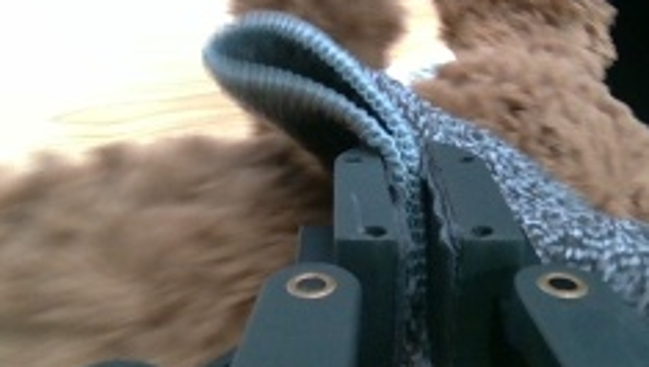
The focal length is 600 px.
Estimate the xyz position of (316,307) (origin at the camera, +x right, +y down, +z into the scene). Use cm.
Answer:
(-0.1, 1.5, 7.1)

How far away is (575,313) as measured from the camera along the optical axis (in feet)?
0.221

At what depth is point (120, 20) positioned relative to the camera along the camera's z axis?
312mm

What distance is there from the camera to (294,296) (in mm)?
74

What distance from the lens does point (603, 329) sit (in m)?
0.064

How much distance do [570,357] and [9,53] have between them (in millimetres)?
269

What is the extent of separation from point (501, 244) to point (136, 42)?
266mm

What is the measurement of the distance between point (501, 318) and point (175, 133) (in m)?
0.217

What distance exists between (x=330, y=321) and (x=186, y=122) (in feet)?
0.742

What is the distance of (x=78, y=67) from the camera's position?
277 millimetres

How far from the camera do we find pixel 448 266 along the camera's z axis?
83mm

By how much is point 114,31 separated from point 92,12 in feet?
0.053

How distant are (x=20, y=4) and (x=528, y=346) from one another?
295 mm

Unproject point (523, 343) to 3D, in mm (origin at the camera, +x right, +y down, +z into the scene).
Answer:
(24, 19, 69)

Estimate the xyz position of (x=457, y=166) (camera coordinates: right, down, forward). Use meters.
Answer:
(0.022, -0.003, 0.100)

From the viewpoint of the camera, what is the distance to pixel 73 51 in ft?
0.927

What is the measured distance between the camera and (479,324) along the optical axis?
8.2cm

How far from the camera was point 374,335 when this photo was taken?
84mm
